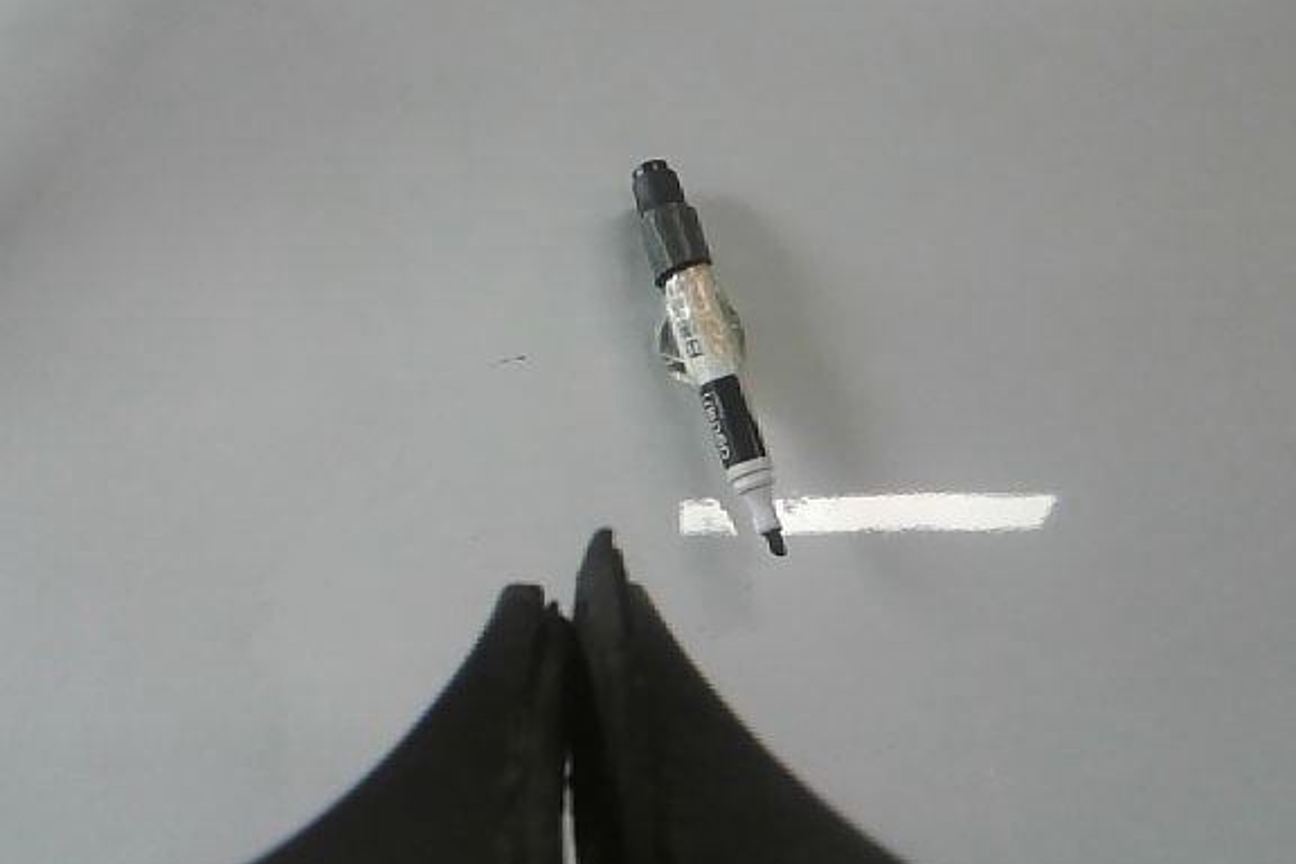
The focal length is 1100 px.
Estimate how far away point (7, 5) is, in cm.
41.2
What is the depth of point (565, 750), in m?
0.108
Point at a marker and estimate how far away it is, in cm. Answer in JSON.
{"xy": [703, 325], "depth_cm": 35.5}
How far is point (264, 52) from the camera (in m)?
0.405
